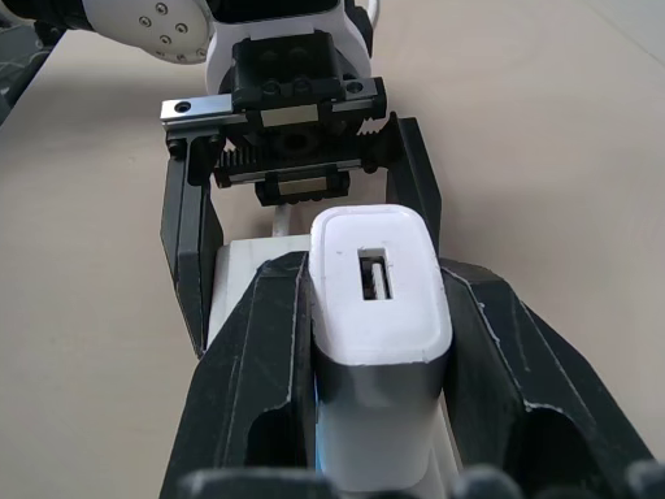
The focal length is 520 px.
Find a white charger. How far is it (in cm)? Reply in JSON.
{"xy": [381, 311], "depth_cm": 8.1}
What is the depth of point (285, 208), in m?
0.187
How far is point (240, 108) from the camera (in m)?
0.150
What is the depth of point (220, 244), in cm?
15.4
